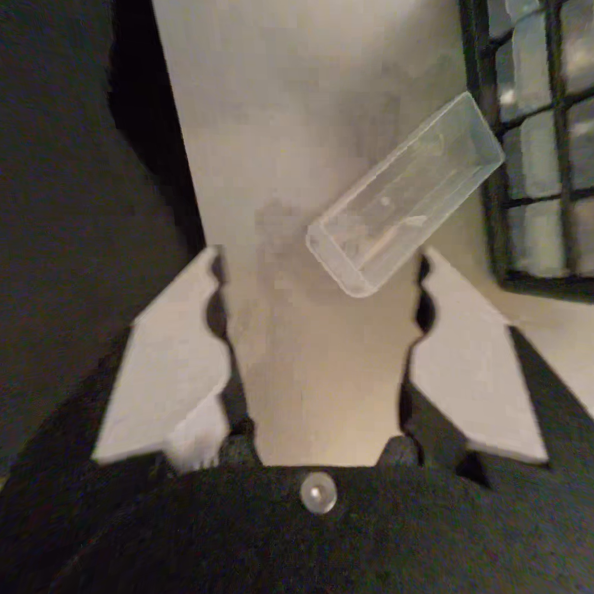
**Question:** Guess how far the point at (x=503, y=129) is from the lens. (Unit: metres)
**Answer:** The point at (x=503, y=129) sits about 0.221 m away.

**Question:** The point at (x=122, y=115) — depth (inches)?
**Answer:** I'd say 7.2 in.

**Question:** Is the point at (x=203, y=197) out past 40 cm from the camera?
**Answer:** No

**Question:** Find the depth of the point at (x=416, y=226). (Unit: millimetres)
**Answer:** 238 mm, roughly.

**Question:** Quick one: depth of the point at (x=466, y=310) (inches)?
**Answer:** It's roughly 3.5 in from the lens.

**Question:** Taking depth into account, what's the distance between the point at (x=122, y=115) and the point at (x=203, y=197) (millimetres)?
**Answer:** I'd say 61 mm.

